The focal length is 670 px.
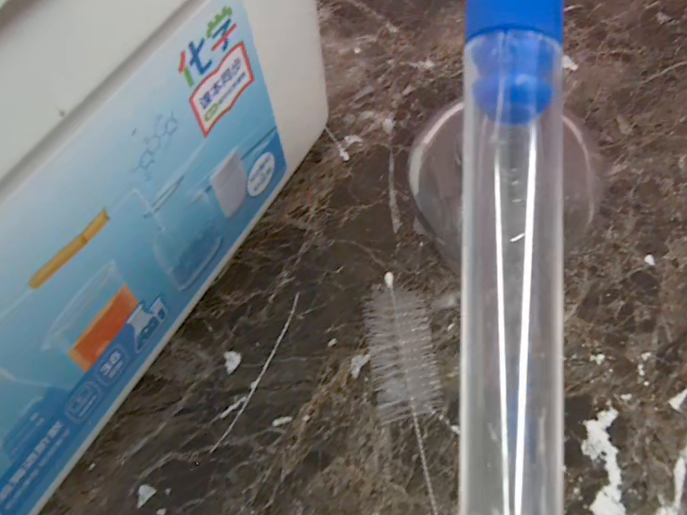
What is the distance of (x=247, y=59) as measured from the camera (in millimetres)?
252

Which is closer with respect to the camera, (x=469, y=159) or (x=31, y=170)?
(x=469, y=159)

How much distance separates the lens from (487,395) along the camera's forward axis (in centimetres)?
9.2

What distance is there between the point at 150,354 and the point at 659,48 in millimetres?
285

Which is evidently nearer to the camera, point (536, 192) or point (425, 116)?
point (536, 192)

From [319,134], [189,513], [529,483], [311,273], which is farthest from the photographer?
[319,134]

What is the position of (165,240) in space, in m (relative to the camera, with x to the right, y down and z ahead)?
(-0.058, -0.006, 0.255)

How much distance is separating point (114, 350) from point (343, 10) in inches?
8.53

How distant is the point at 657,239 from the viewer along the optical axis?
0.928 ft

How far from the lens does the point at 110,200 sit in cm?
22.3

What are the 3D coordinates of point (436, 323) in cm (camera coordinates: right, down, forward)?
(4.0, 2.5, 28.2)

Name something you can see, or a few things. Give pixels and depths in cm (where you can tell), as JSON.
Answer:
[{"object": "small bristle brush", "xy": [403, 351], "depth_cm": 27.3}, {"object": "clear blue-capped test tube", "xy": [513, 299]}]

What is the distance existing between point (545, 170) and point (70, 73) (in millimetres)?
137

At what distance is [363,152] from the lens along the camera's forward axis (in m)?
0.33

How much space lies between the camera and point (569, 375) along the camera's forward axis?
0.26 meters

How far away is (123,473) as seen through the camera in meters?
0.28

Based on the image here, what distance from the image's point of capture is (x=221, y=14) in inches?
9.05

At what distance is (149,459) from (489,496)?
0.21m
